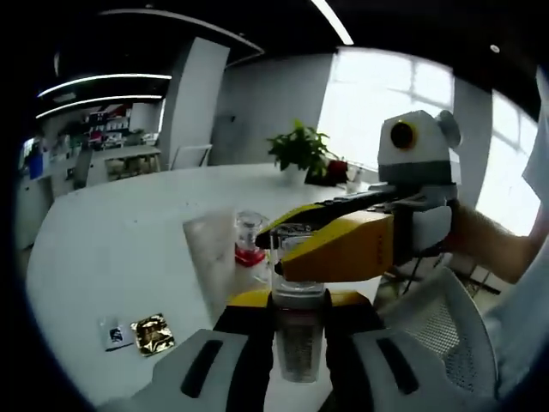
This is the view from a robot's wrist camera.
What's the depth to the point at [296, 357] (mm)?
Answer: around 92 mm
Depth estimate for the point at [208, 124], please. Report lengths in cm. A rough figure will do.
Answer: around 235 cm
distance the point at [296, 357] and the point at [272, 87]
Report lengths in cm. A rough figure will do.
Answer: around 305 cm
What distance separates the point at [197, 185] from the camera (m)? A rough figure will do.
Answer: around 0.74 m
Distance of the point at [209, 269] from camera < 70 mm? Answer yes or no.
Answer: no
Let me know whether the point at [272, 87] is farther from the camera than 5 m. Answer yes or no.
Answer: no
